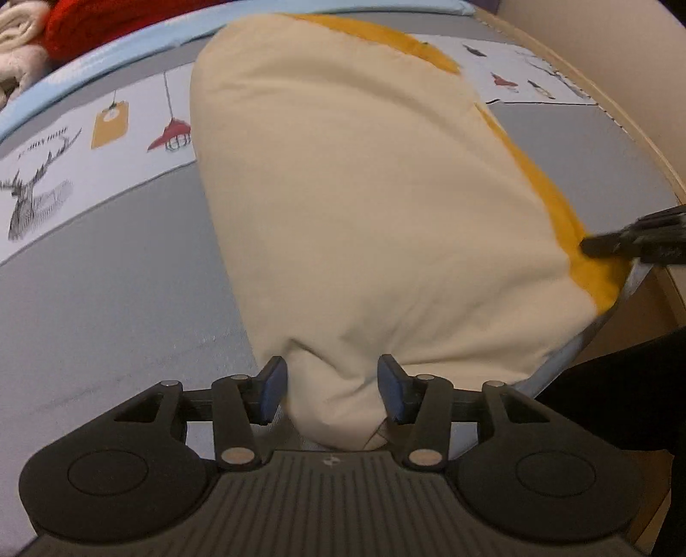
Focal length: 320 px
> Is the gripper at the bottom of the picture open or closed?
It is open, with a gap between its two black fingers.
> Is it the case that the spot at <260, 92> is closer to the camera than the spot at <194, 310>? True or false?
true
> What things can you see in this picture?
A cream and mustard-yellow cloth, a grey surface with a printed white strip, some red and pale fabric at the back, and black gripper parts.
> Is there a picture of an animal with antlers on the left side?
Yes, an antlered animal is printed on the white strip at the left.
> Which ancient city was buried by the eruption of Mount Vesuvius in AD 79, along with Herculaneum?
Pompeii
